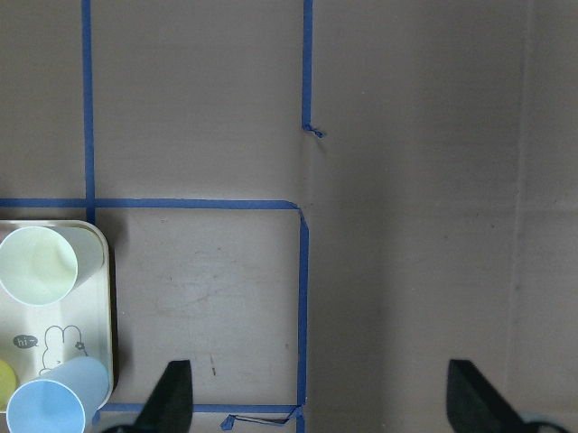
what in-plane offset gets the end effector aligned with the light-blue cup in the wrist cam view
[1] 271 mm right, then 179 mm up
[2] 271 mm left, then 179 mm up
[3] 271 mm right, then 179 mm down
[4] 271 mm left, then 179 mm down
4
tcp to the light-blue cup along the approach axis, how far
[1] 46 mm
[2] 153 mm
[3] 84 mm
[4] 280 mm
4
